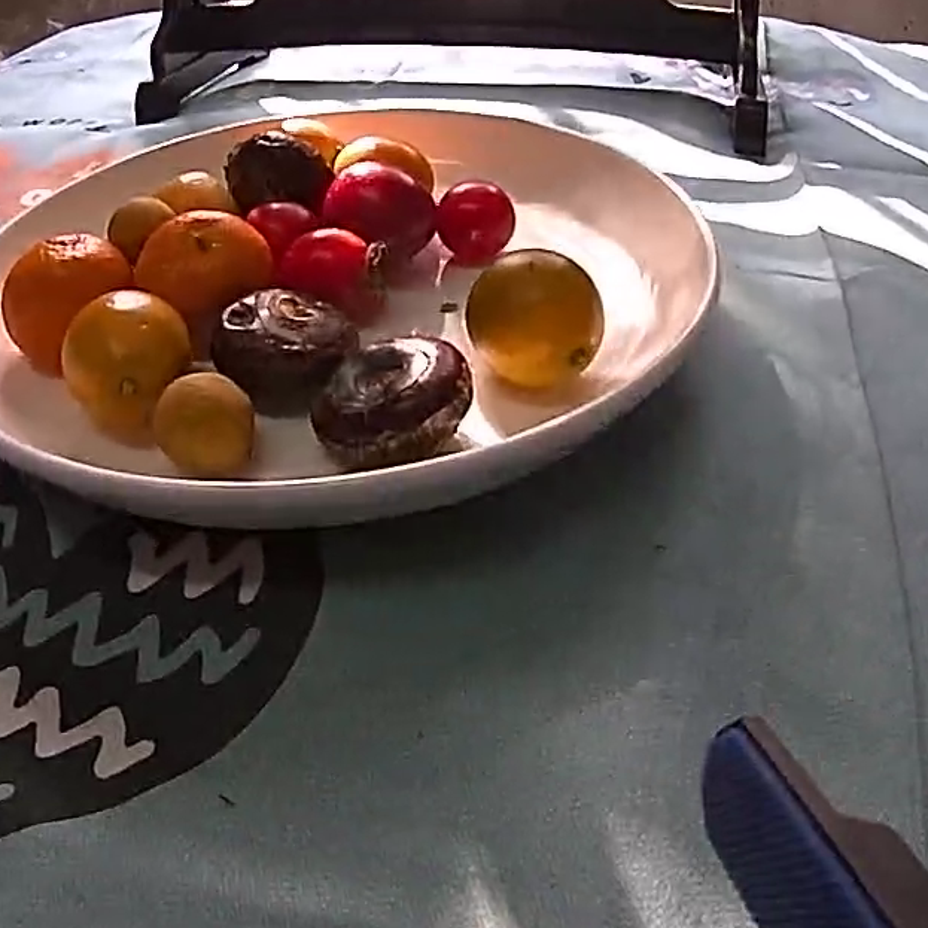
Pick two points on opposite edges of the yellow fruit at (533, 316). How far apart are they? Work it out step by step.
Actual size ≈ 3.9 cm
Edge pixels: (486, 269), (585, 368)
Size in the image = √((585 − 486)² + (368 − 269)²) = 140 px
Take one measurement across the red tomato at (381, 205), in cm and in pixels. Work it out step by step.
Actual size ≈ 3.8 cm
Edge pixels: (334, 180), (433, 233)
Size in the image = √((433 − 334)² + (233 − 180)²) = 112 px
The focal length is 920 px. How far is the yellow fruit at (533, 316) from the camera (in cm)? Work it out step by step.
Depth = focal length × actual size ÷ size in the image = 920 × 3.9 ÷ 140 = 25.6 cm
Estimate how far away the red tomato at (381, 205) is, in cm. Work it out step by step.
Depth = focal length × actual size ÷ size in the image = 920 × 3.8 ÷ 112 = 31.2 cm
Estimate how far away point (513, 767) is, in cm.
17.3
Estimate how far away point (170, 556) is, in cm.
23.3
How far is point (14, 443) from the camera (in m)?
0.218
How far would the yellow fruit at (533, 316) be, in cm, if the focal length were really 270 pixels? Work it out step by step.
Depth = focal length × actual size ÷ size in the image = 270 × 3.9 ÷ 140 = 7.5 cm
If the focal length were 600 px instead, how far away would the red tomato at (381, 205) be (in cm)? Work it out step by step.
Depth = focal length × actual size ÷ size in the image = 600 × 3.8 ÷ 112 = 20.4 cm
